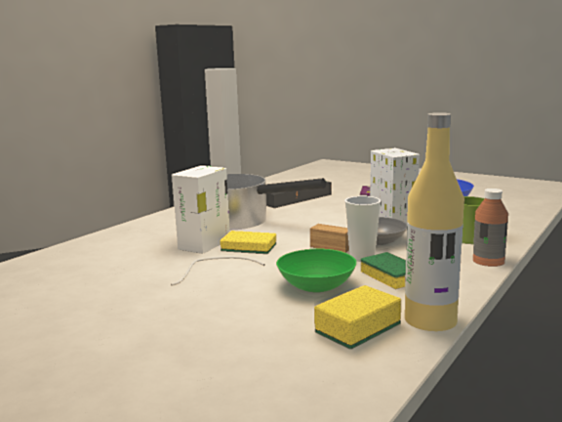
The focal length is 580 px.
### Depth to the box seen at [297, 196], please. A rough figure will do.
1510 millimetres

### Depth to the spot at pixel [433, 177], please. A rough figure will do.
773 millimetres

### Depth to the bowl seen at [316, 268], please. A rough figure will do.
1030 millimetres

